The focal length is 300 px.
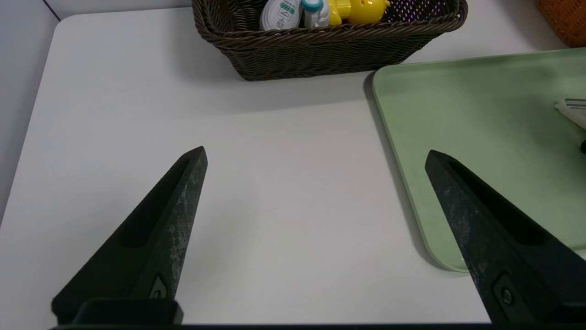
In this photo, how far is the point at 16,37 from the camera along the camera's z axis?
36.2cm

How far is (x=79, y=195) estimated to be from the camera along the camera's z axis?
0.318 m

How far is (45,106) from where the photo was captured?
0.368m

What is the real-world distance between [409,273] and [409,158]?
13.1cm

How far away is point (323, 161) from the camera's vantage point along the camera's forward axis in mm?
346

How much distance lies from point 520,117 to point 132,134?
1.616 ft

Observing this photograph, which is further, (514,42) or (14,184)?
(514,42)

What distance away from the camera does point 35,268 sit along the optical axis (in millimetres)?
284

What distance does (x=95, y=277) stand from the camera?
2.54 inches

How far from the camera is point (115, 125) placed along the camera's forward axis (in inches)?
14.11

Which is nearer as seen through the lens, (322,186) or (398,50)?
(322,186)

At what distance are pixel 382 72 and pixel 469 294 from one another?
28.1cm

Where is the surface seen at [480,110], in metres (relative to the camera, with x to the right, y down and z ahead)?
(0.247, -0.074, 0.384)

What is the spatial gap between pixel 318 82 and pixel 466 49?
23.6 centimetres

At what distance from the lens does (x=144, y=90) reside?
38.4 centimetres

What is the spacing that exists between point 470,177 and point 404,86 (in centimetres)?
32.8

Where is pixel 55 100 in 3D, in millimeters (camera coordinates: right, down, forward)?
(-303, -85, 372)

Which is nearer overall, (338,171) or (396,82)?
(338,171)

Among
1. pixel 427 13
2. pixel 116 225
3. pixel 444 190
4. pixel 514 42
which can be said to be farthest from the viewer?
pixel 514 42

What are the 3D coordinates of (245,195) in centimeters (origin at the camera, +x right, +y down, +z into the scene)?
(-5.1, 3.2, 32.4)

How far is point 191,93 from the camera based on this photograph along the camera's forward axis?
38.3 centimetres

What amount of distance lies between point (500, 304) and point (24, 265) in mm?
384

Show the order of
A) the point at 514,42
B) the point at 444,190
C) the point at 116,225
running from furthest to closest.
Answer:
the point at 514,42
the point at 116,225
the point at 444,190
